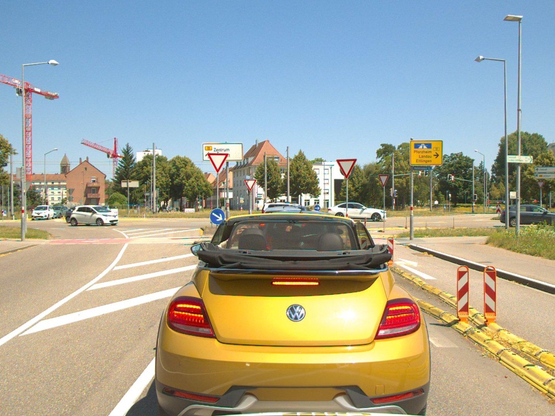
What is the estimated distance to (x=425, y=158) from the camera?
2550cm

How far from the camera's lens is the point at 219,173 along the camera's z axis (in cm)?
2146

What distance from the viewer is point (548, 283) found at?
10589 millimetres

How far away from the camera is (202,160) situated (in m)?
24.9

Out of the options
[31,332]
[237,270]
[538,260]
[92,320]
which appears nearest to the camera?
[237,270]

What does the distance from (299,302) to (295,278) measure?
0.14 m

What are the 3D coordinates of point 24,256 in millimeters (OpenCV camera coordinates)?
(-8783, 1588, 19758)

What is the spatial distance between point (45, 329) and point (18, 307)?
2027 millimetres

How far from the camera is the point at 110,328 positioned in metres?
7.13

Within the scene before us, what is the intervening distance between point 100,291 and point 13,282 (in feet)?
10.5

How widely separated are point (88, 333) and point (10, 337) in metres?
0.89

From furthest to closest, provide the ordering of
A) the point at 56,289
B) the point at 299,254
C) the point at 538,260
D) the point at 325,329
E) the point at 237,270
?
1. the point at 538,260
2. the point at 56,289
3. the point at 299,254
4. the point at 237,270
5. the point at 325,329

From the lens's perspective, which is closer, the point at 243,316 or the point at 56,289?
the point at 243,316

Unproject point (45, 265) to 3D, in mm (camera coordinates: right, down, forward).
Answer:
(-6618, 1550, 16220)

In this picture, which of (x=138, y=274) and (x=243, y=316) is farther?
(x=138, y=274)

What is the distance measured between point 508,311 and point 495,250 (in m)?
10.2

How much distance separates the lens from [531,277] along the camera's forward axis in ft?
37.7

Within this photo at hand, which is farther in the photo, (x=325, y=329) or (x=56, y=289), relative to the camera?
(x=56, y=289)

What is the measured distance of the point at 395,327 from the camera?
3399 mm

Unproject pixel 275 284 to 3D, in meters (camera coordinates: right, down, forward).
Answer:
(-0.01, 0.44, 3.41)

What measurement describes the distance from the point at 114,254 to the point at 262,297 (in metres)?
16.6

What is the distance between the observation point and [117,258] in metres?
17.7

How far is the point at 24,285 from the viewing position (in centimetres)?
1194
